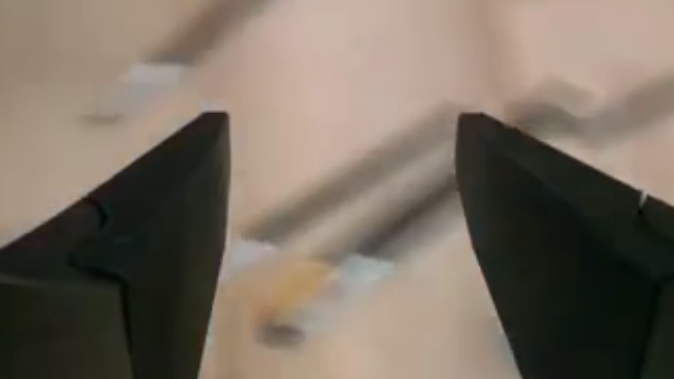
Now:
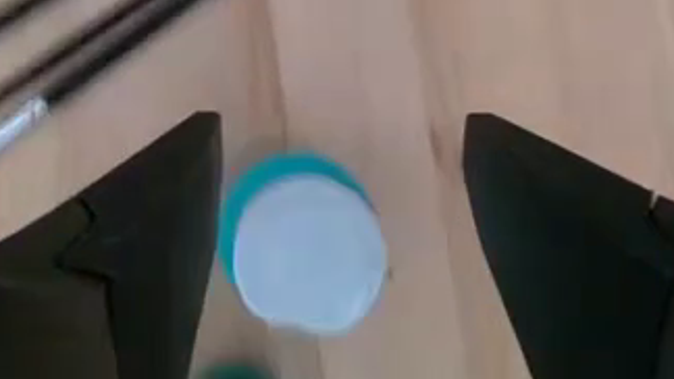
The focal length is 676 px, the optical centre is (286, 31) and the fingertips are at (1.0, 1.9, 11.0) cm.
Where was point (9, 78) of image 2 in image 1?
[340, 240]
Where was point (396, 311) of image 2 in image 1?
out of view
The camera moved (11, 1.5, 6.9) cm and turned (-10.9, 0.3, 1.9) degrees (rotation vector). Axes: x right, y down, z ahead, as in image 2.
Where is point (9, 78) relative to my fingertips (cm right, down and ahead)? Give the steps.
Match in image 1: (340, 240)
Lens distortion: small
With the camera's turn undone = (340, 240) rotated by (10.9, -0.3, -1.9) degrees = (339, 104)
Parallax in x = 339 - 9 = 330 px
Pixels from centre = 339 - 286 = 53 px
Depth = (focal length * move right - pixels from centre * move ahead) / parallax = (676 * 11 - 53 * 6.9) / 330 = (7436 - 365.7) / 330 = 7070.3 / 330 = 21.4 cm
Right of the camera = (x - centre x) * depth / focal length = (9 - 286) * 21.4 / 676 = -8.8 cm
Down from the camera = (y - centre y) * depth / focal length = (78 - 31) * 21.4 / 676 = 1.5 cm
Offset = (right, down, depth) - fingertips = (-8.8, 1.5, 21.4) - (1.0, 1.9, 11.0) = (-9.8, -0.4, 10.4) cm
Would the fingertips close on that exact spot? no
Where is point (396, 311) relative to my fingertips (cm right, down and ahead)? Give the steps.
Match in image 1: out of view, so can't triangulate
Depth by eye ~ 21.3 cm
Right of the camera = (x - centre x) * depth / focal length = (396 - 286) * 21.3 / 676 = 3.5 cm
Down from the camera = (y - centre y) * depth / focal length = (311 - 31) * 21.3 / 676 = 8.8 cm
Offset = (right, down, depth) - fingertips = (3.5, 8.8, 21.3) - (1.0, 1.9, 11.0) = (2.5, 6.9, 10.3) cm
Would the fingertips close on that exact spot? no
